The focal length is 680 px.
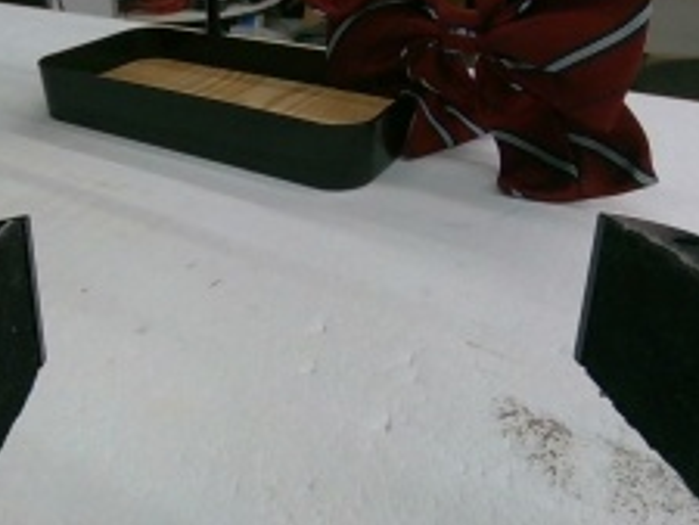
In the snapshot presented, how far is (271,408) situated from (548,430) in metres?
0.07

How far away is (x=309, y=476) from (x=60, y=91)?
26.2 cm

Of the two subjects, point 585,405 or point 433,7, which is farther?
point 433,7

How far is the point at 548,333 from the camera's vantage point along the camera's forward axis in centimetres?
21.8

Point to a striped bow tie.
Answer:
[514,54]

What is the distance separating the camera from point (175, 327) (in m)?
0.21

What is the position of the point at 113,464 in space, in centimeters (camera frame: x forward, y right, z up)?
(16.3, -5.8, -5.0)

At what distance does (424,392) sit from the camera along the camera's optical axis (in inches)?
7.61

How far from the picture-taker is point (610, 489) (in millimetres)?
171

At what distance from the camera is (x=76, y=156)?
12.24 inches

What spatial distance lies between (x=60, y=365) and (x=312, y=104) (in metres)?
0.21

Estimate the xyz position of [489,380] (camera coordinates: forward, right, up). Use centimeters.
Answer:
(19.9, 3.8, -3.3)

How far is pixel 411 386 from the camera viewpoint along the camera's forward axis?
0.19 metres

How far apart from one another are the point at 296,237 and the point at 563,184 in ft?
0.38

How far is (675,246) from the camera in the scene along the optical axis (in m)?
0.09

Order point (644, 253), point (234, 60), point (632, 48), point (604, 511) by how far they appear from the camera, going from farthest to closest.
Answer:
point (234, 60) → point (632, 48) → point (604, 511) → point (644, 253)

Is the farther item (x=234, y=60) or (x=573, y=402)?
(x=234, y=60)

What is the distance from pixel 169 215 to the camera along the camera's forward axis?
0.27 m
